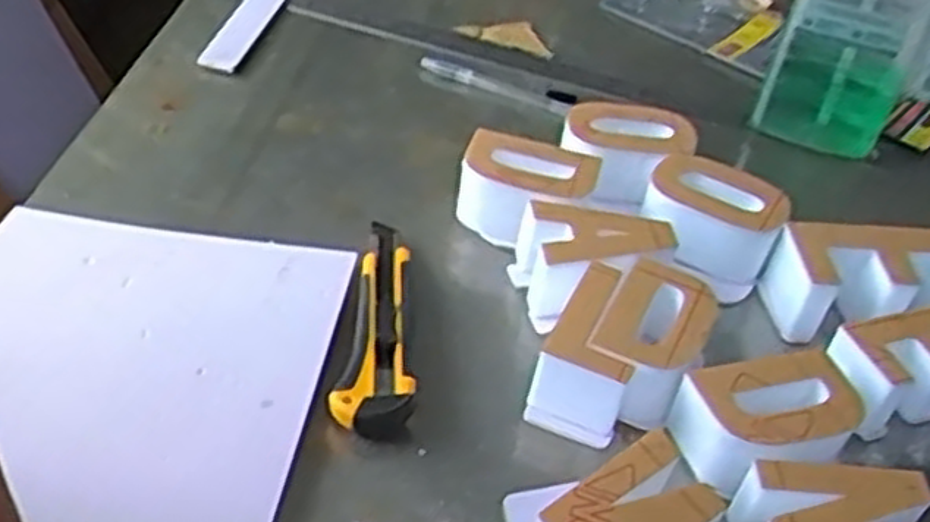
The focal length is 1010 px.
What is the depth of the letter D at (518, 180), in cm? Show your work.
Opposite edges: (462, 158), (592, 192)
Real size ~ 8.4 cm
Size in pixels = sqrt((592 - 462)**2 + (192 - 158)**2) = 134 px
Distance from the camera = focal length * real size / size in pixels = 1010 * 8.4 / 134 = 63.3 cm
